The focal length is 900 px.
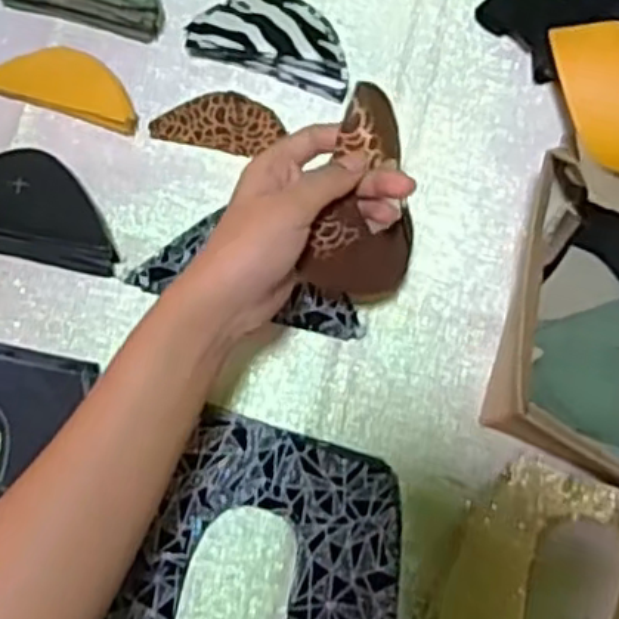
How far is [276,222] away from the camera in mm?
438

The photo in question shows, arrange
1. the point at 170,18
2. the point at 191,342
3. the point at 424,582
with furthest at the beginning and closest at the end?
the point at 170,18
the point at 424,582
the point at 191,342

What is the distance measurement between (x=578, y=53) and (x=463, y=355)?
8.25 inches

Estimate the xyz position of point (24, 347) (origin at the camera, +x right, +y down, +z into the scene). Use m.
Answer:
(-0.191, 0.025, 0.598)

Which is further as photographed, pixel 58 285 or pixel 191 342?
pixel 58 285

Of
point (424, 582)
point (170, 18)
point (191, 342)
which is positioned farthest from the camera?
point (170, 18)

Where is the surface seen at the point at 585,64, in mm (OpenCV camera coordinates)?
(176, -157, 566)

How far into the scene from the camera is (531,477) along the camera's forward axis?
0.591 m

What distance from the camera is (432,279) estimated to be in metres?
0.622

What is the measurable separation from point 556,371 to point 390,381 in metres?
0.105

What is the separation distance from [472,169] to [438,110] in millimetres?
50

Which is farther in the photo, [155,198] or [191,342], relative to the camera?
[155,198]

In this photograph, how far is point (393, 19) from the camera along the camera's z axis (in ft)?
2.118

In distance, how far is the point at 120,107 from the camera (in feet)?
2.001

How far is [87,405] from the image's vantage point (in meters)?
0.428

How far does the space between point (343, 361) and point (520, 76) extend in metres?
0.241

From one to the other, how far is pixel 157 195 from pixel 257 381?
14.6 cm

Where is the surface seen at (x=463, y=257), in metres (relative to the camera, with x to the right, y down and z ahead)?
(0.105, -0.037, 0.624)

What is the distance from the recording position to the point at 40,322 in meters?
0.603

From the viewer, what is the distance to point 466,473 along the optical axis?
0.596 metres

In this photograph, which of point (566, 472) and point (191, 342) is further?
point (566, 472)

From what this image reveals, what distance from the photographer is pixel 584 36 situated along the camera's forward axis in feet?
1.846

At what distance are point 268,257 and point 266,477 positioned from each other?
18.6 cm
